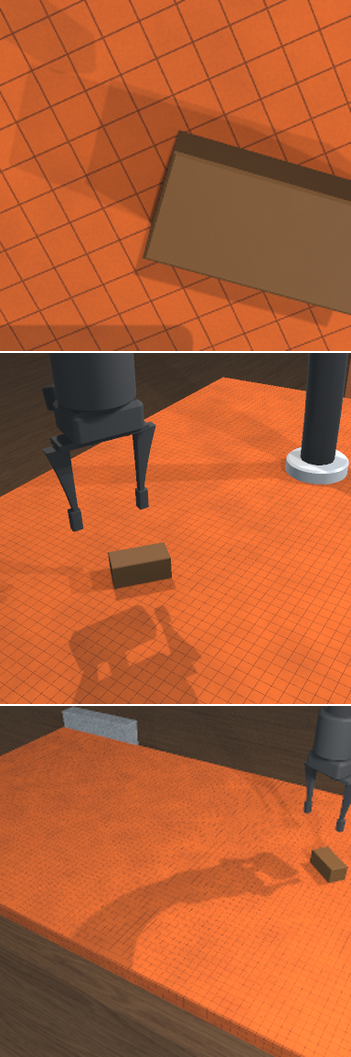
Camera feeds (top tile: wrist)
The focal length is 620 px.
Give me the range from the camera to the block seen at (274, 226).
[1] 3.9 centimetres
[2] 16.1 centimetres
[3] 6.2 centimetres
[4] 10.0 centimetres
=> 2
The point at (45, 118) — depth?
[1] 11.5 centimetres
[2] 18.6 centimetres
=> 2
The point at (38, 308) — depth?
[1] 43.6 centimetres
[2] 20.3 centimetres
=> 2
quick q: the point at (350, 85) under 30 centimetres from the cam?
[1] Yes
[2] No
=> 1
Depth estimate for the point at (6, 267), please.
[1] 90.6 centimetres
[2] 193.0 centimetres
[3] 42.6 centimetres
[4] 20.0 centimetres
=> 4
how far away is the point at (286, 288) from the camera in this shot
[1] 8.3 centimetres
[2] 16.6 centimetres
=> 2
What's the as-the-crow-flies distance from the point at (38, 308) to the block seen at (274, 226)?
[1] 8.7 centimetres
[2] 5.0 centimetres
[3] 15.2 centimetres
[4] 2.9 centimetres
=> 1
